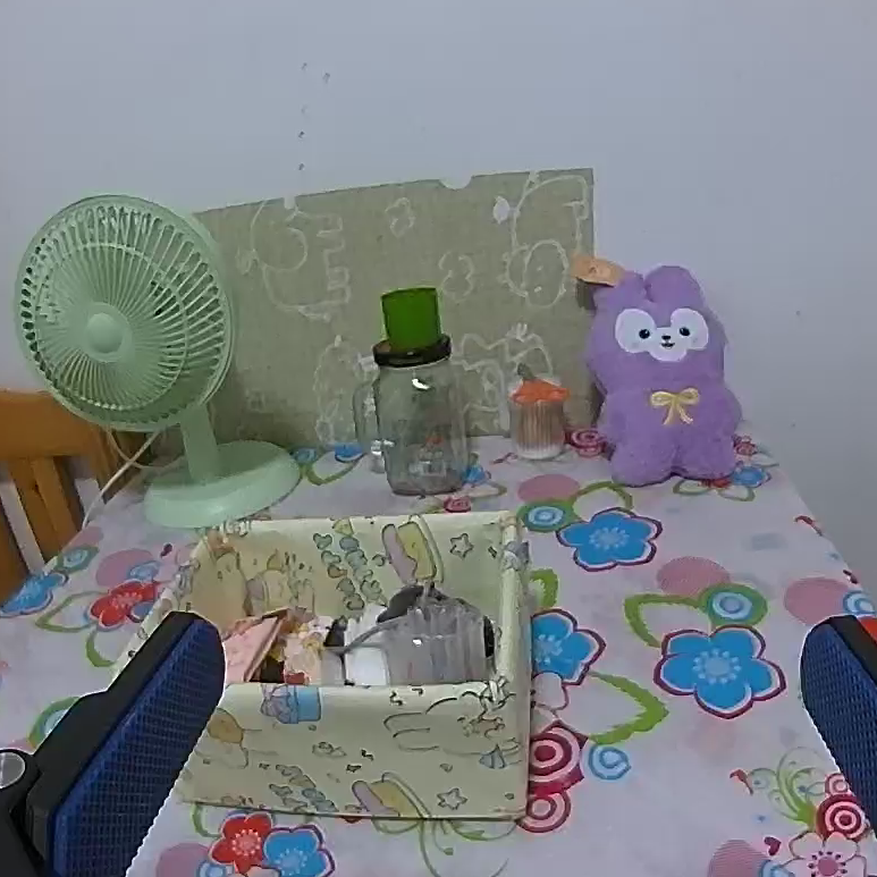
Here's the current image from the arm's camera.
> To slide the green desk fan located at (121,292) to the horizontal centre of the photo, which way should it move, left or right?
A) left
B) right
B)
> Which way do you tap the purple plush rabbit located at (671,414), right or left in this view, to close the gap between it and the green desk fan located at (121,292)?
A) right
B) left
B)
